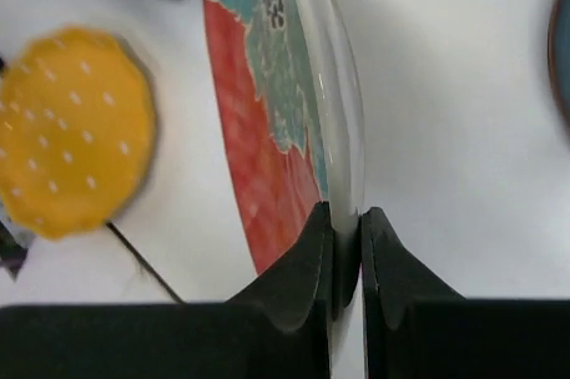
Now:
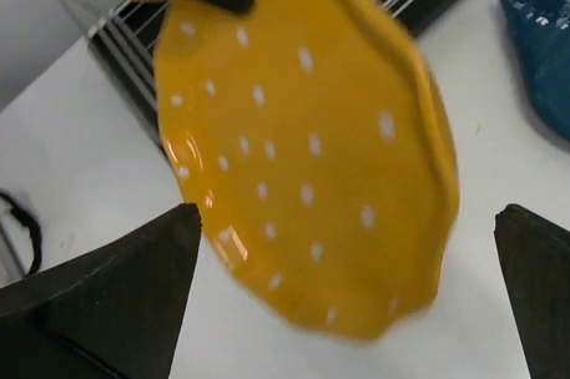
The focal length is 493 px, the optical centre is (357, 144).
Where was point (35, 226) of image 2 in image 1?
[0, 62]
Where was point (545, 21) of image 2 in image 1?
out of view
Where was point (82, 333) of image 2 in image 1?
on the gripper
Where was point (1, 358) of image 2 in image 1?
on the gripper
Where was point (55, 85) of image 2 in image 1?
out of view
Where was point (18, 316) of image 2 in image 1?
on the gripper
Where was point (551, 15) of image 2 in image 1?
out of view
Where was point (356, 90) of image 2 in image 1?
out of view
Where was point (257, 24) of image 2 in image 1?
out of view
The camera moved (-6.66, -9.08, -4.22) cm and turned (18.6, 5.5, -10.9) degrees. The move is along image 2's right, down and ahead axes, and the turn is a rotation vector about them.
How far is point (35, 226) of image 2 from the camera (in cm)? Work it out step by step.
Same point in image 1: (0, 62)
Lens distortion: small
With the camera's turn undone = (0, 62) rotated by (-18.6, -5.5, 10.9) degrees = (-59, 148)
Shift in x = -59 - 35 = -94 px
Pixels from centre = -59 - 357 = -416 px
Depth = (focal length * move right - pixels from centre * move ahead) / shift = (493 * (-6.66) - (-416) * (-4.22)) / (-94) = (-3283.38 - 1755.52) / (-94) = -5038.9 / (-94) = 53.6 cm
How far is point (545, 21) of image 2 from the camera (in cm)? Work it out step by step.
Same point in image 1: out of view, so can't triangulate
Depth by eye: about 44.5 cm
